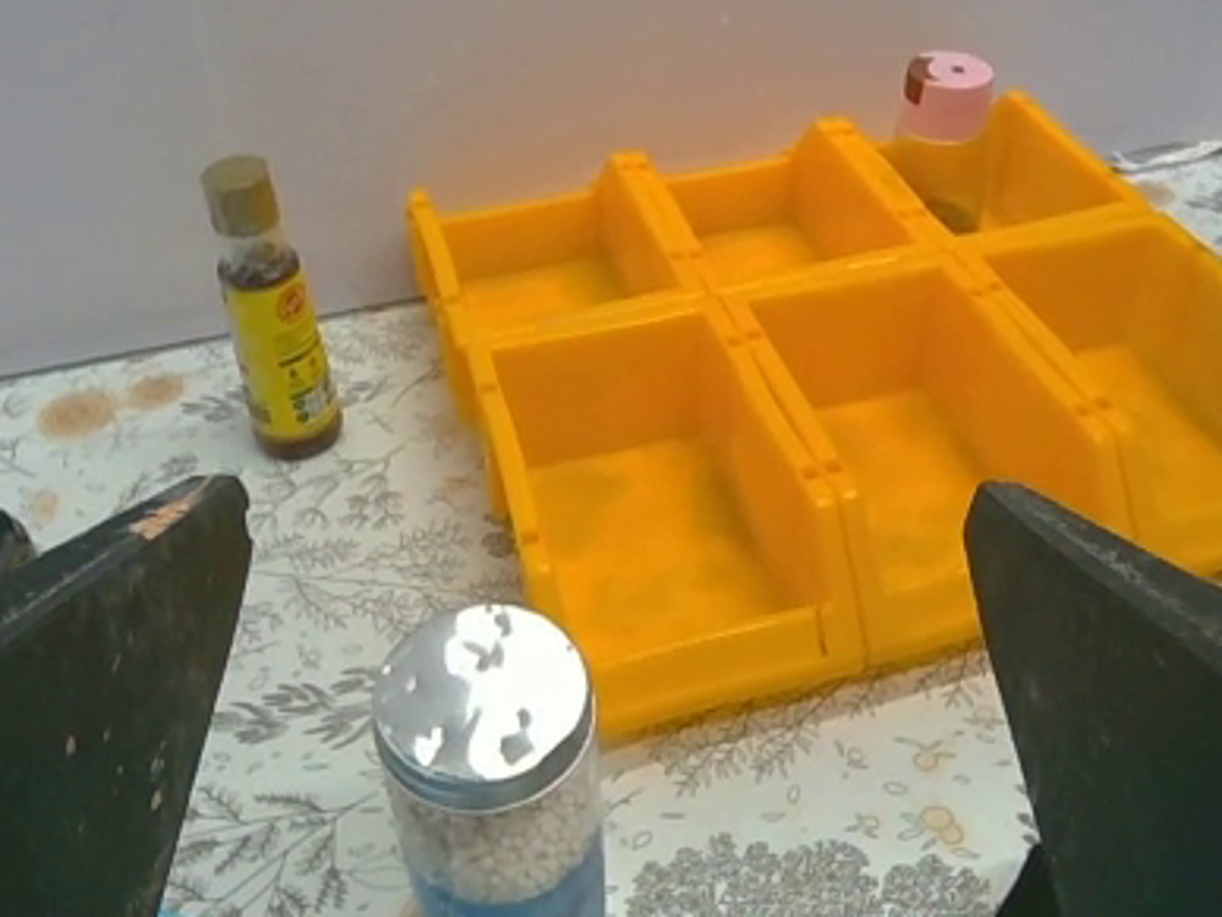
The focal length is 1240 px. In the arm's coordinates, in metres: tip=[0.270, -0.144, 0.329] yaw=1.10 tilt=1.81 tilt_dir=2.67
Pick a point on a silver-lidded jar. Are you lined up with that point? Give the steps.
Silver-lidded jar: at (486, 694)
Where the gripper would land if it went straight down: below the image
Error right in the image ≈ -0.033 m
Error up in the image ≈ 0.096 m
Image right, in the arm's axes = (cos(yaw), sin(yaw)) = (cos(1.10), sin(1.10)) = (0.454, 0.891)
Image up, in the arm's axes = (-sin(yaw), cos(yaw)) = (-0.891, 0.454)
Move = error right × image right + error up × image up = -0.033 × (0.454, 0.891) + 0.096 × (-0.891, 0.454) = (-0.101, 0.014) m
Goal = tip + move = (0.270, -0.144) + (-0.101, 0.014) = (0.169, -0.130) m
Length of the move = √((-0.101)² + 0.014²) = 0.102 m
Lined up (within 0.02 m)? 0.102 ≥ 0.02, so no
